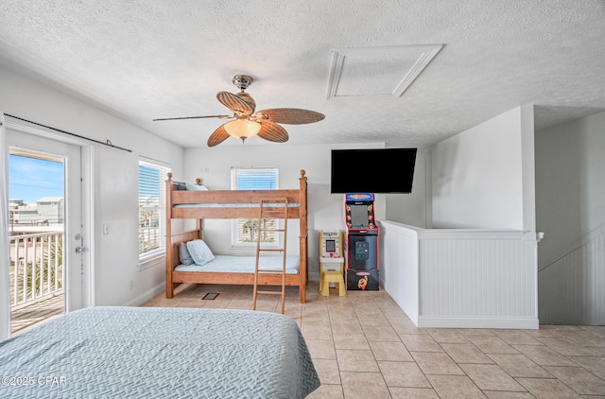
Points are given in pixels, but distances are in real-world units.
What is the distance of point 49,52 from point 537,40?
330 cm

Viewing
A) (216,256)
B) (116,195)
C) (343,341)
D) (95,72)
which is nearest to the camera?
(95,72)

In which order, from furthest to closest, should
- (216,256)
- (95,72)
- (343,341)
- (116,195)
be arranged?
(216,256) → (116,195) → (343,341) → (95,72)

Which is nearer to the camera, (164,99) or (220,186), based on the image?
(164,99)

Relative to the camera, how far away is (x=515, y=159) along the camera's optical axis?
9.08 ft

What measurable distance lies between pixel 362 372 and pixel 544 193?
3641mm

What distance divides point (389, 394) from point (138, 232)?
11.5 feet

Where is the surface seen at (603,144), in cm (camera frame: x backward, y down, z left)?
(-306, -70, -380)

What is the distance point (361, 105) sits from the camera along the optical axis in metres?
2.68

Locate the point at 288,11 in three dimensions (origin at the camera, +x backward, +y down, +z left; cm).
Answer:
(-134, -104, 8)

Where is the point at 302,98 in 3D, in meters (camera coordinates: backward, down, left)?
(-2.48, -1.03, 0.00)

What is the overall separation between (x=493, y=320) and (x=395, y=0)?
10.6 ft

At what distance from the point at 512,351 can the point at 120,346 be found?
124 inches

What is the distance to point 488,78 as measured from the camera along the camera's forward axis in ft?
6.82

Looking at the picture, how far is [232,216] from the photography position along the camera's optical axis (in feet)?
11.4

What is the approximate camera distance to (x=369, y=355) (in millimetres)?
2232

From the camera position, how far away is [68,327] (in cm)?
135

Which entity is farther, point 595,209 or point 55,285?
point 595,209

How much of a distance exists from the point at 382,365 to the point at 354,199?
2.50 m

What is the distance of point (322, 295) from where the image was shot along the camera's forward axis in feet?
12.2

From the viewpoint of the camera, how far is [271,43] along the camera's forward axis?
1617mm

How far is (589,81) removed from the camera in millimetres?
2166

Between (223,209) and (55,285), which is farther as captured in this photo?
(223,209)
